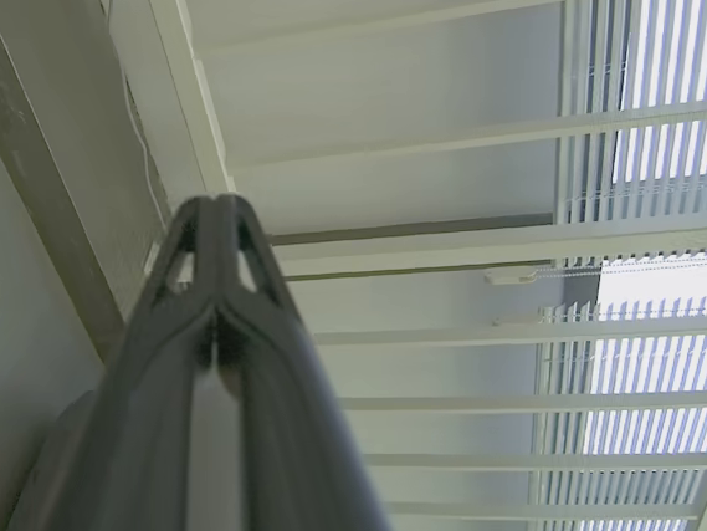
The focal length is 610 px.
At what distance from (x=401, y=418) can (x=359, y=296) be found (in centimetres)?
26.2

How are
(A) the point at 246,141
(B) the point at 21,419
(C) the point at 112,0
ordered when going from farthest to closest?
(A) the point at 246,141
(C) the point at 112,0
(B) the point at 21,419

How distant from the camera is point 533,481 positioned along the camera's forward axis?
1.445 meters

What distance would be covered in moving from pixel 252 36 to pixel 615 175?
1.981 feet

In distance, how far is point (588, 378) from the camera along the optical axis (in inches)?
49.71

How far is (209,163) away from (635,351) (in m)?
0.814

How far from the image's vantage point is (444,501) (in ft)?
4.942

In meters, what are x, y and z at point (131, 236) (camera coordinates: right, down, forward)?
(-0.364, -0.043, 0.964)

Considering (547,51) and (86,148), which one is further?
(547,51)

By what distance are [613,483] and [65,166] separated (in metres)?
1.247

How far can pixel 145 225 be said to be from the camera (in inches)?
40.83

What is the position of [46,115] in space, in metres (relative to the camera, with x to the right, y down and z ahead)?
(-0.389, -0.190, 0.702)

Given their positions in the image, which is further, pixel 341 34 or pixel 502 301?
pixel 502 301

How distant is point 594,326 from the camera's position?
115.4 centimetres

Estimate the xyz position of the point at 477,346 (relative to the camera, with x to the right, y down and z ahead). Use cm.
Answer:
(21.8, 14.4, 123.9)

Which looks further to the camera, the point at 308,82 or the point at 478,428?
the point at 478,428

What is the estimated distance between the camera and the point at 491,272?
3.926 feet

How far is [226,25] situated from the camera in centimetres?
95.8

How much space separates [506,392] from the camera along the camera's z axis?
4.299ft

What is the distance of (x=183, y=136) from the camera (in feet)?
3.550

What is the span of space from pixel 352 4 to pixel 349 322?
0.670 meters

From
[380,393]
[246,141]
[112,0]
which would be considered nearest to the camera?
[112,0]

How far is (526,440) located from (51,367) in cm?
97.3
